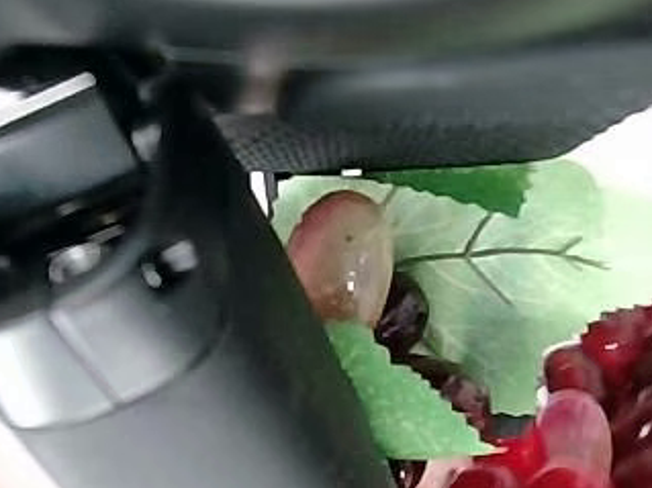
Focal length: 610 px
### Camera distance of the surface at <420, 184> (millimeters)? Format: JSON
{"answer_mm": 116}

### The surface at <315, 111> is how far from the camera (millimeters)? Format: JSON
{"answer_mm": 63}

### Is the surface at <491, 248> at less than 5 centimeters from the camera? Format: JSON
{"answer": false}

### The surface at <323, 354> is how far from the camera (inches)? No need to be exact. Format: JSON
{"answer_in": 3}

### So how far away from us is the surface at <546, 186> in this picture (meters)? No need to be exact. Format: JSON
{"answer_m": 0.11}

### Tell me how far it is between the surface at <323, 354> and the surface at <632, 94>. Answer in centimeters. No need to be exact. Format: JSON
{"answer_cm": 4}

